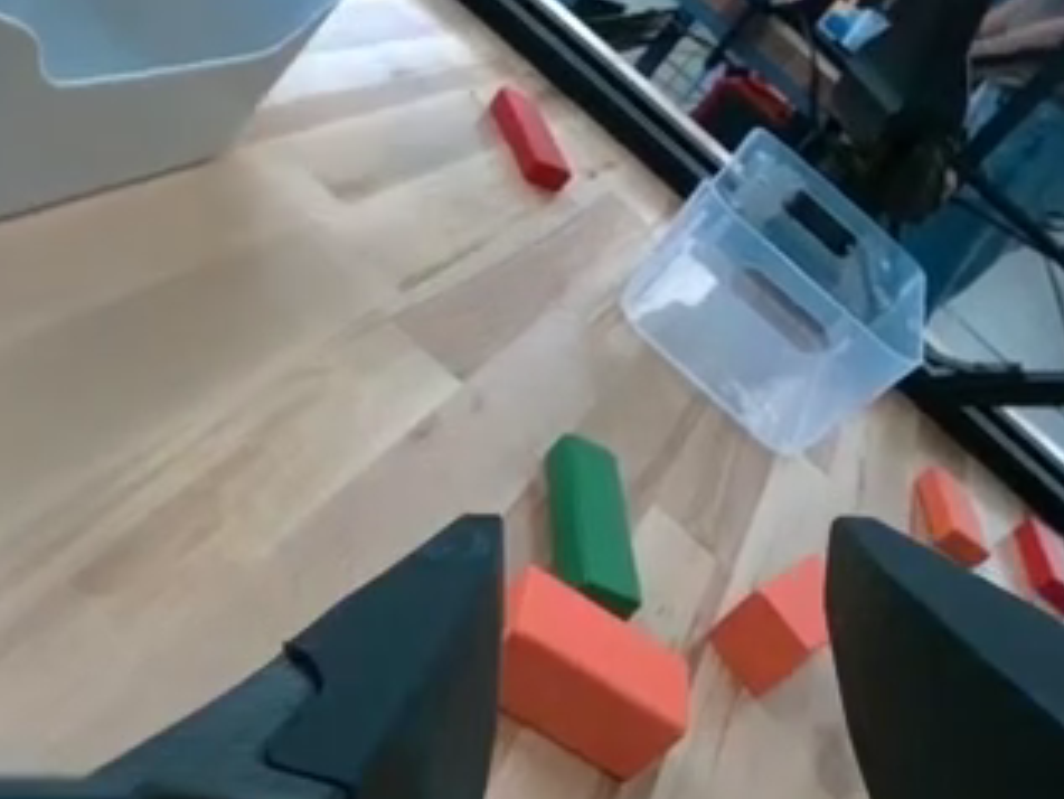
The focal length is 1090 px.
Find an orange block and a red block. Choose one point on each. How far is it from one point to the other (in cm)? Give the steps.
Orange block: pixel (595, 686), depth ≈ 30.6 cm
Red block: pixel (521, 125), depth ≈ 62.1 cm
Offset in the image plane ≈ 23.5 cm
Depth offset = 62.1 - 30.6 = 31.5 cm
Distance = √(offset in the image plane² + depth offset²) = √(23.5² + 31.5²) = 39.3 cm
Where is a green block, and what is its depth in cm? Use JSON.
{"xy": [589, 508], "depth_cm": 38.8}
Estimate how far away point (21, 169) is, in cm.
30.9
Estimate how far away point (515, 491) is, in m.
0.394
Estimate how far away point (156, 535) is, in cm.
28.1
